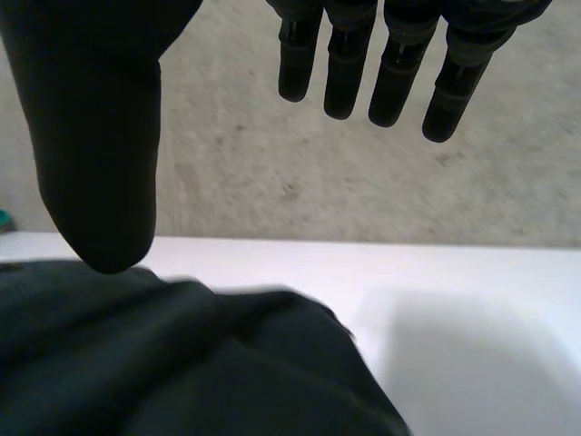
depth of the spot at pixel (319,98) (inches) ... 18.4
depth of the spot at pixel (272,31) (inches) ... 18.0
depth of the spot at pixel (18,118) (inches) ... 22.8
